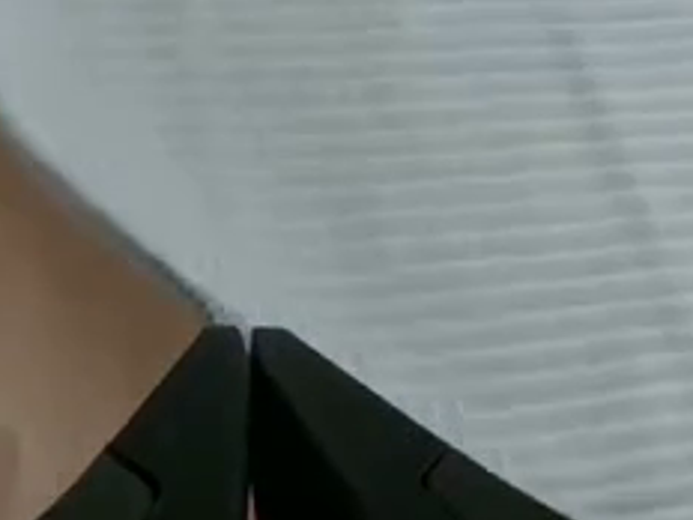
**Question:** I want to know how far the spot at pixel x=458, y=22 is from the camera.
**Answer:** 274 millimeters

**Question:** Does the camera see the spot at pixel x=7, y=506 at a greater distance than the spot at pixel x=461, y=46? Answer yes or no.
**Answer:** No

**Question:** Work out how far the spot at pixel x=294, y=291 is from the camera's viewpoint.
**Answer:** 232 millimeters

**Question:** What's the depth of the spot at pixel x=252, y=22 in this frame?
**Answer:** 251 millimeters

**Question:** Tell me the distance from the viewpoint to the spot at pixel x=237, y=174.
**Answer:** 236 millimeters

**Question:** Depth estimate for the spot at pixel x=216, y=180, please.
**Answer:** 234 millimeters

